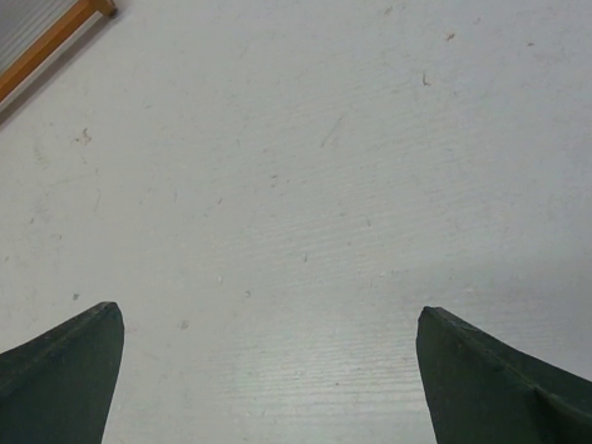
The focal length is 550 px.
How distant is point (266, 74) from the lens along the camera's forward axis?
1.164ft

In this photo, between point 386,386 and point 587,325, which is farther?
point 386,386

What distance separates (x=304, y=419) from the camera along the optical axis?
10.35 inches

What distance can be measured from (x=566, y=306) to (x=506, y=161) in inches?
2.97

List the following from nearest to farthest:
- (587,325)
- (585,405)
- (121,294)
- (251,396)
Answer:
(585,405), (587,325), (251,396), (121,294)

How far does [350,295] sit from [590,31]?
0.575ft

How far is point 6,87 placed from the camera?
44.0cm

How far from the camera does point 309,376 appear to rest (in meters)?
0.269

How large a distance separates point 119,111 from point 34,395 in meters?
0.342

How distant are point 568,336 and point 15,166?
410mm

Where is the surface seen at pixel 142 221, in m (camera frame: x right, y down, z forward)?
(-0.101, 0.000, 0.355)

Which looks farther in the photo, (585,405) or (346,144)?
(346,144)

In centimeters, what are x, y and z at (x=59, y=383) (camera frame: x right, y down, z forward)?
(-4.6, 3.1, 10.2)

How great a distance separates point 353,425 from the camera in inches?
9.92

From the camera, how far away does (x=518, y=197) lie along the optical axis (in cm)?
25.9

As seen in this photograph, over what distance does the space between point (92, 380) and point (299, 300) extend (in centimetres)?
17.3

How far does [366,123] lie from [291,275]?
0.311 ft

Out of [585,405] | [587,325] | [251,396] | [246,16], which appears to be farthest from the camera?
[246,16]

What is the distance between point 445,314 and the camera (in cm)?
14.6

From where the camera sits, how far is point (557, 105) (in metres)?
0.268

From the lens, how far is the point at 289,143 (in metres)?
0.328

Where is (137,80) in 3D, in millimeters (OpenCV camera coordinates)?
(-118, -105, 407)

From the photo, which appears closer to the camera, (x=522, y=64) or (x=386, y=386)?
(x=386, y=386)
